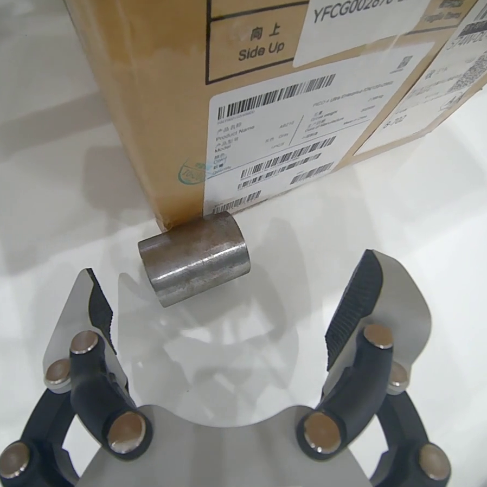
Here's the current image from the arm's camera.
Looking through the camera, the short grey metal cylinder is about 136 mm away.
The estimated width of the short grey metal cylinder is 52 mm.
